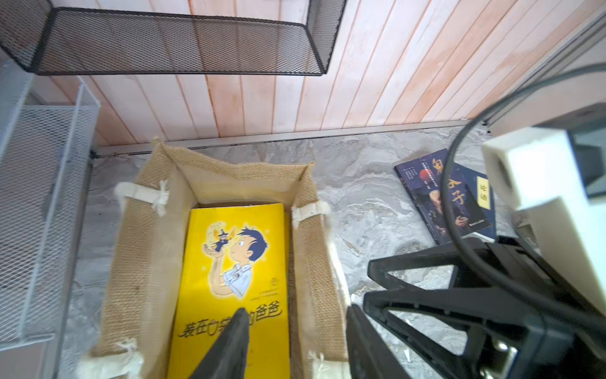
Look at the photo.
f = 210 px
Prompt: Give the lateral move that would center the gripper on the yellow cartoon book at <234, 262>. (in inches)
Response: 3.5 in left.

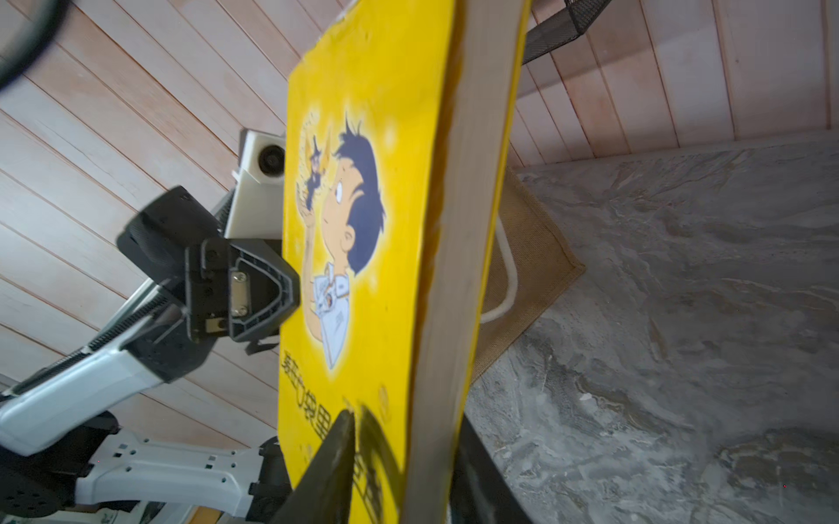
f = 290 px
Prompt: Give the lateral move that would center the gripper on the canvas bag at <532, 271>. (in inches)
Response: 7.2 in right.

